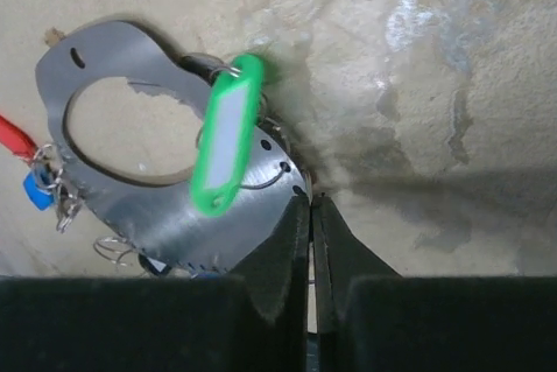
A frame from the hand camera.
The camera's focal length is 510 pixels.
### A tight bounding box around the red tag at (13, 138) must grow to also include the green tag at (235, 93). Which side edge has to be pushed outward, the left or right one?
right

### Would the blue tag at (40, 196) need a longer hook than the green tag at (235, 93) to pull it in to the camera?
yes

### Which of the green tag at (235, 93) or the red tag at (13, 138) would a ball rolled straight from the camera at constant speed take longer to hit, if aimed at each in turn?
the red tag

### Looking from the camera, should the label 'the blue tag at (40, 196) is on the right of the green tag at (235, 93)' be rejected?
yes

### If a pan meant to centre the blue tag at (40, 196) went the wrong way, which edge of the view would the blue tag at (40, 196) drift toward, right or left?
left

